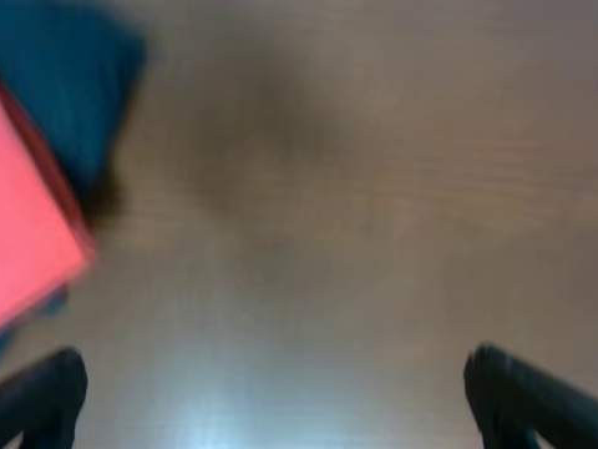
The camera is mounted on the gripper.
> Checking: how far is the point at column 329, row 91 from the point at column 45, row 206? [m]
0.254 meters
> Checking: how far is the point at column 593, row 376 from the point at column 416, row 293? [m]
0.171 meters
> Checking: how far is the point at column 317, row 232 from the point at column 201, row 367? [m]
0.144 meters
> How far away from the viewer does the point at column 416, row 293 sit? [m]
0.350 meters
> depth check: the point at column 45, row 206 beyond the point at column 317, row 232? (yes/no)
No
